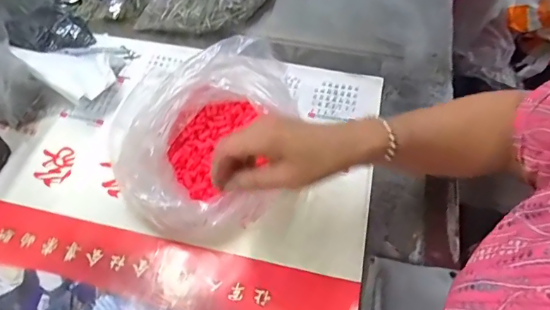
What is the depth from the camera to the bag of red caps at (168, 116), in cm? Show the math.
Opposite edges: (215, 43), (215, 245)
Physical span across the line of sight: about 23.4 cm
Apparent span = 245 - 43 = 202 px
Focal length: about 410 px
Distance = focal length * physical span / apparent span = 410 * 23.4 / 202 = 47.5 cm
